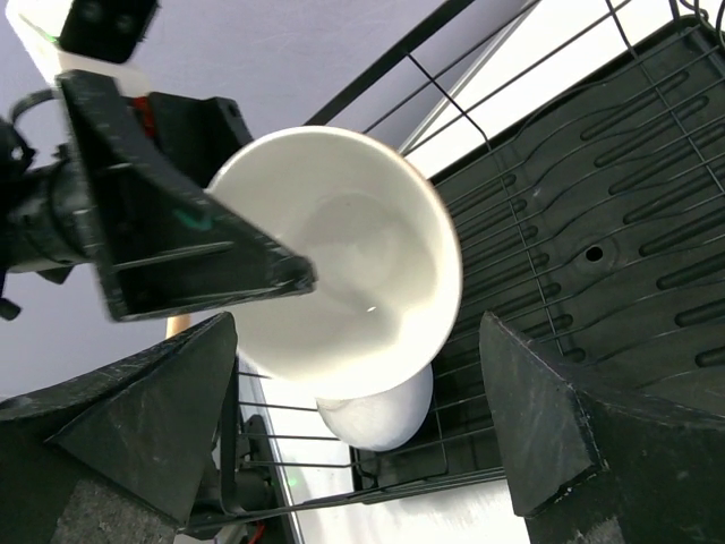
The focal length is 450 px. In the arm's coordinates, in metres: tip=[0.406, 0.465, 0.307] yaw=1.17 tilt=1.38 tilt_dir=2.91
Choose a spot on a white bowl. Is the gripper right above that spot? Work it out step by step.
White bowl: pixel (380, 419)
Spot straight below the gripper: (437, 353)
Gap right in the image ≈ -0.142 m
Gap up in the image ≈ -0.004 m
Image right, in the arm's axes = (cos(yaw), sin(yaw)) = (cos(1.17), sin(1.17)) = (0.390, 0.921)
Image up, in the arm's axes = (-sin(yaw), cos(yaw)) = (-0.921, 0.390)
Move = gap right · image right + gap up · image up = -0.142 · (0.390, 0.921) + (-0.004) · (-0.921, 0.390) = (-0.052, -0.132) m
Goal = tip + move = (0.406, 0.465) + (-0.052, -0.132) = (0.354, 0.333) m
Distance to move = √((-0.052)² + (-0.132)²) = 0.142 m
Lined up (within 0.02 m)? 0.142 ≥ 0.02, so no
